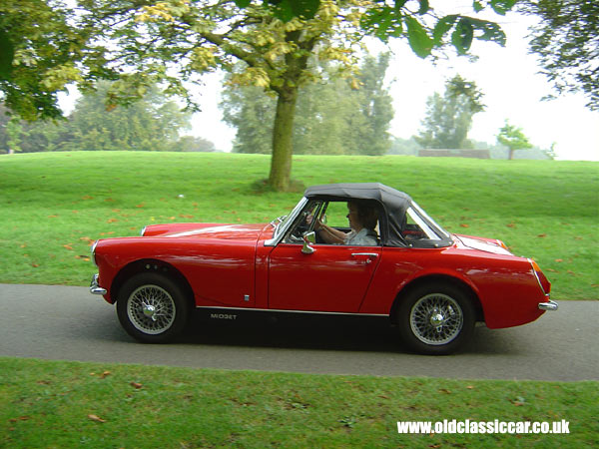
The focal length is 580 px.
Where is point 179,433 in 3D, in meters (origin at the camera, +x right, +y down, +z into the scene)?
(-0.75, 1.31, 3.64)

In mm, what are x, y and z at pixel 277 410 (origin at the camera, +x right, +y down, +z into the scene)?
(-154, 1276, 3977)

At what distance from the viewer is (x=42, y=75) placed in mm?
13656

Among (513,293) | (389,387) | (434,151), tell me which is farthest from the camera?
(434,151)

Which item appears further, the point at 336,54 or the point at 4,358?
the point at 336,54

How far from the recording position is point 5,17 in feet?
38.8

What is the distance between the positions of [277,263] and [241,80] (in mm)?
9445

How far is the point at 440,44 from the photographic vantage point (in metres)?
3.92

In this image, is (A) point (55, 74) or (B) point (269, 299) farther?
(A) point (55, 74)

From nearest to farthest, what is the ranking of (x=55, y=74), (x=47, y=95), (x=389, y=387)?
(x=389, y=387) < (x=55, y=74) < (x=47, y=95)

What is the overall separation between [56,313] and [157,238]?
1741 mm

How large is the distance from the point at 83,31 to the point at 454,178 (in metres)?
12.6

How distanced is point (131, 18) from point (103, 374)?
42.3 ft

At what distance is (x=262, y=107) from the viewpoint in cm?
5284

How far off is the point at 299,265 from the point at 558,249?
6815mm

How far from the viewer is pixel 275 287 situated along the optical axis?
5410 mm

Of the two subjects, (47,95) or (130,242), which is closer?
(130,242)

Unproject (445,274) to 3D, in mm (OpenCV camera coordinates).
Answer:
(1352, 466, 5363)

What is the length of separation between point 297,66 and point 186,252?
37.8 ft

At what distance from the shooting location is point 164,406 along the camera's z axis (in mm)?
3996

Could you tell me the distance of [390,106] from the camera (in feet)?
241

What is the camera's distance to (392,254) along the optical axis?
214 inches

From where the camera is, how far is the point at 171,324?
5559mm
